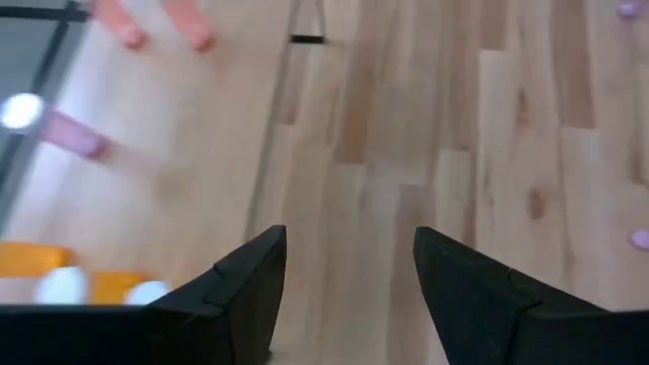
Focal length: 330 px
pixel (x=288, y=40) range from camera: 28.4 cm
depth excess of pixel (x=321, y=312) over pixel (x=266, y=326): 27.7 cm
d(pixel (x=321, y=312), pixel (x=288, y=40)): 27.8 cm
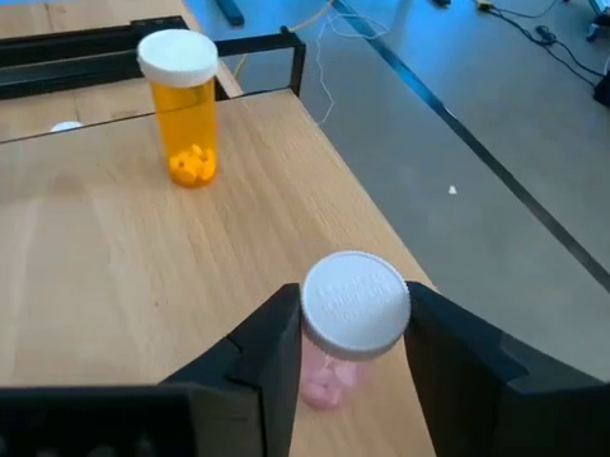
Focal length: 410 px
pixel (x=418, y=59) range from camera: 214.1 cm
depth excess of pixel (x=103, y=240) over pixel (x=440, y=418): 8.6 cm
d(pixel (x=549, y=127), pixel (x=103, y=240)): 222.5 cm
